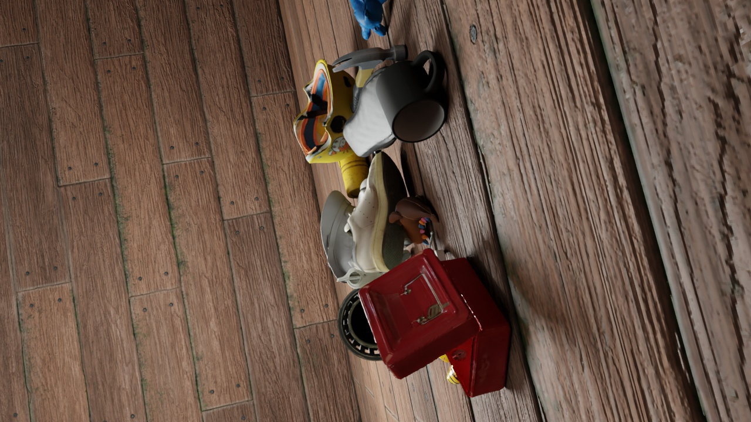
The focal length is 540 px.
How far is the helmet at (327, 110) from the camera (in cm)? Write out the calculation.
Edges: (322, 59), (321, 163)
True size across the view ≈ 24.6 cm
Size in pixels = √((322 - 321)² + (163 - 59)²) = 104 px
Distance = focal length · true size / size in pixels = 540 · 24.6 / 104 = 127.7 cm
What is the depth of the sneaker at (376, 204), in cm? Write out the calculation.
Edges: (378, 151), (376, 271)
True size across the view ≈ 21.9 cm
Size in pixels = √((378 - 376)² + (271 - 151)²) = 120 px
Distance = focal length · true size / size in pixels = 540 · 21.9 / 120 = 98.5 cm
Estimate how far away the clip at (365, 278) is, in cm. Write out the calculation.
Edges: (347, 284), (406, 249)
True size across the view ≈ 13.9 cm
Size in pixels = √((406 - 347)² + (284 - 249)²) = 69 px
Distance = focal length · true size / size in pixels = 540 · 13.9 / 69 = 108.8 cm
